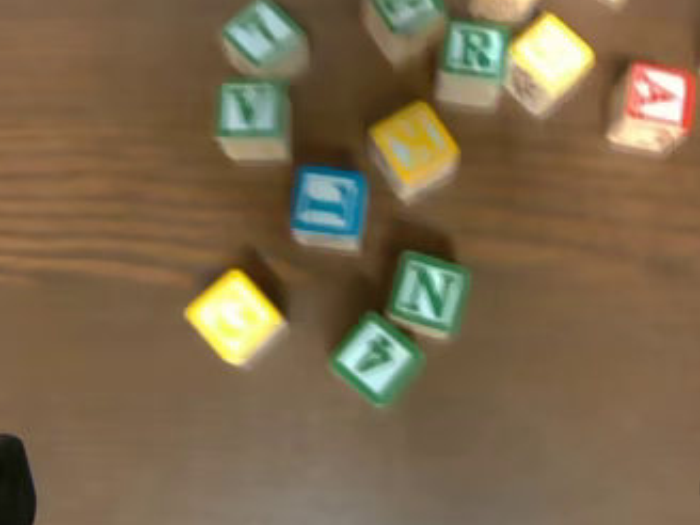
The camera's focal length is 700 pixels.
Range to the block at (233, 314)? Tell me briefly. The block at (233, 314) lies at roughly 299 mm from the camera.
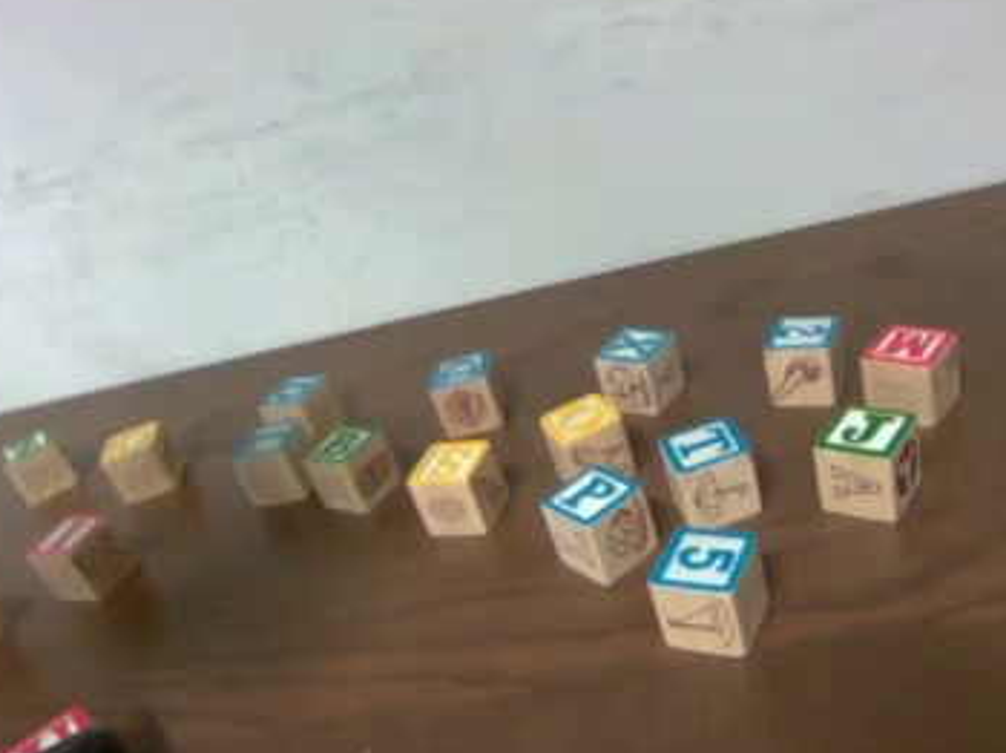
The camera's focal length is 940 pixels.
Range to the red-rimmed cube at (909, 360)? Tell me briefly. The red-rimmed cube at (909, 360) lies at roughly 376 mm from the camera.
